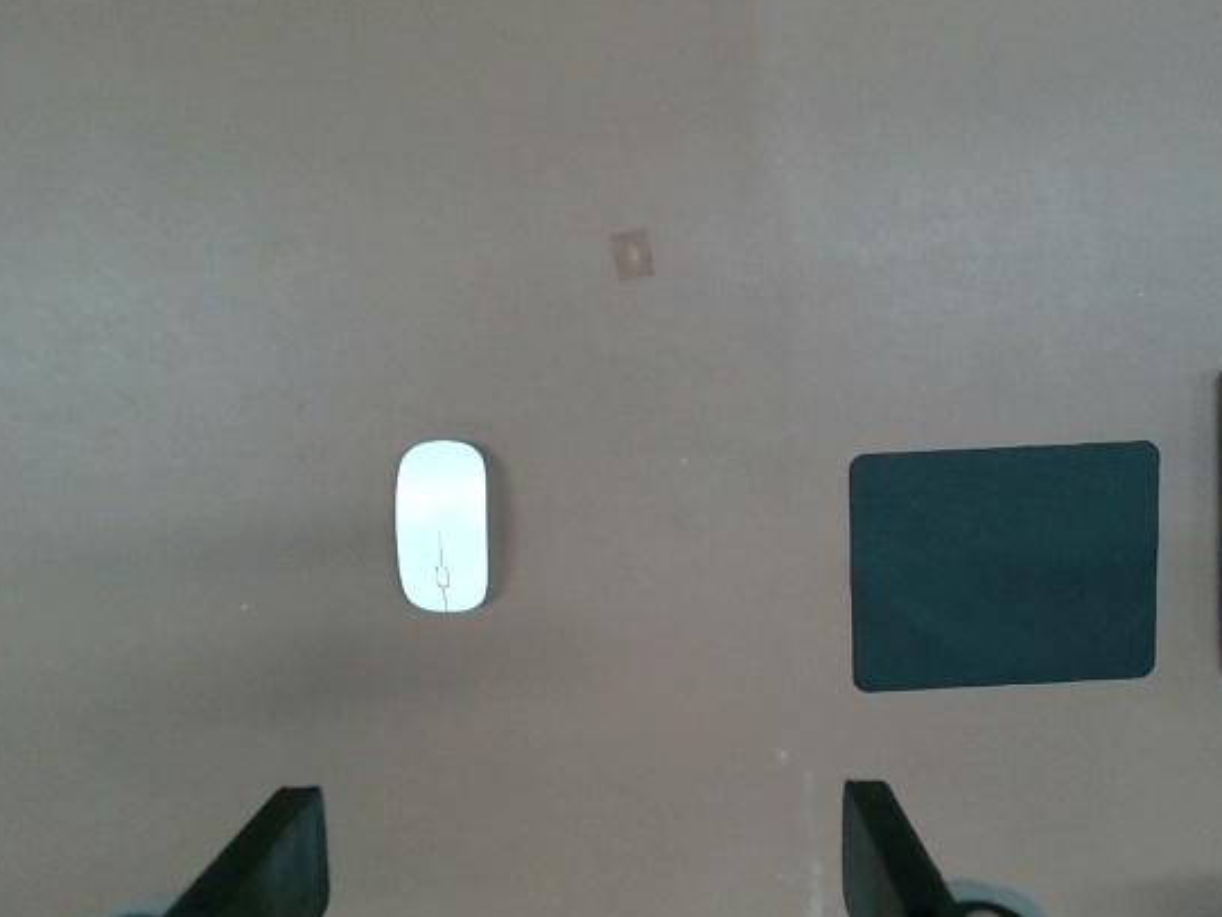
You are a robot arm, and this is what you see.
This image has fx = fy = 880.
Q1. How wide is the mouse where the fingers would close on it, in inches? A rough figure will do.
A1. 2

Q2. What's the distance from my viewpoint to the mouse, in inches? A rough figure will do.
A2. 22

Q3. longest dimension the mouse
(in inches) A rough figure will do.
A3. 4

